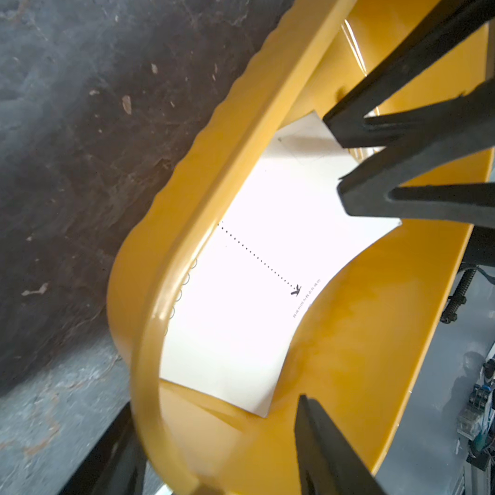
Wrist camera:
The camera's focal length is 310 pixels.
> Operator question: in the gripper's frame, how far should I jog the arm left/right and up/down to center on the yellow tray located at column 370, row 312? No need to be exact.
Right: 0.09 m / down: 0.03 m.
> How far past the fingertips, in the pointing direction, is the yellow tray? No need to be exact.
0.09 m.
